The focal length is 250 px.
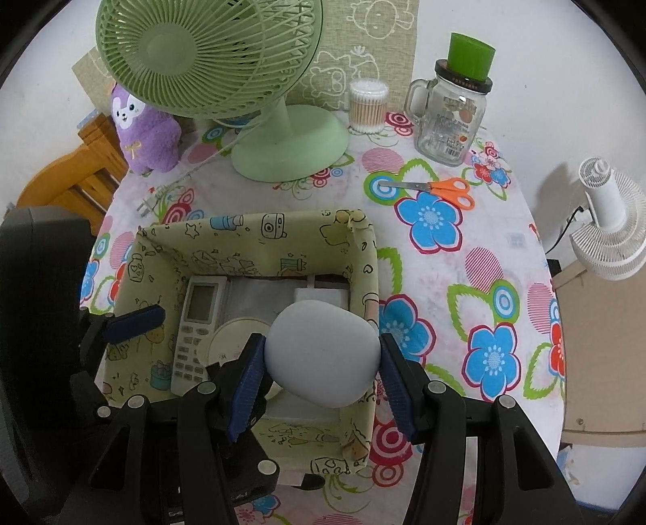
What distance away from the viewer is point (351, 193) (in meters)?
0.280

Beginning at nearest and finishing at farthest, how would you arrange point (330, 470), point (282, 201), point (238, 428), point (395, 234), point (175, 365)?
point (238, 428) < point (330, 470) < point (175, 365) < point (395, 234) < point (282, 201)

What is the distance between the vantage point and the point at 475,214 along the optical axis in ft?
0.847

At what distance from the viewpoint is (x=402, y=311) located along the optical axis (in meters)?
0.224

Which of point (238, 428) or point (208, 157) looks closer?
point (238, 428)

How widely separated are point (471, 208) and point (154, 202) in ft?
1.465

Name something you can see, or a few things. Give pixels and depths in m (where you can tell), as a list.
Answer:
- yellow-green fabric storage box (363, 259): 0.145 m
- white remote control (194, 323): 0.206 m
- green lid (471, 57)
- purple plush toy (141, 129): 0.257 m
- white fan (610, 226)
- green desk fan (226, 81): 0.136 m

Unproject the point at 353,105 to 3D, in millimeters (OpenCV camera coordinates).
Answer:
(46, -241, 289)

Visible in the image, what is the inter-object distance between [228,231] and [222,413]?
0.130 m

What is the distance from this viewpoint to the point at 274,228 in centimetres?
16.1

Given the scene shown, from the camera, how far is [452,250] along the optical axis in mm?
243

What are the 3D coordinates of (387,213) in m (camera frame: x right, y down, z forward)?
(0.075, -0.070, 0.265)

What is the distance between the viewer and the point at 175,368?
19.2cm

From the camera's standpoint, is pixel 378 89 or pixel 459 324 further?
pixel 378 89

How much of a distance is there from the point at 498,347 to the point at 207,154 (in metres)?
0.476

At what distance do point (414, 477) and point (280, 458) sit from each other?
6.00 inches

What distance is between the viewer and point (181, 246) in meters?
0.180

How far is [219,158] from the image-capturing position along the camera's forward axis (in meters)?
0.329
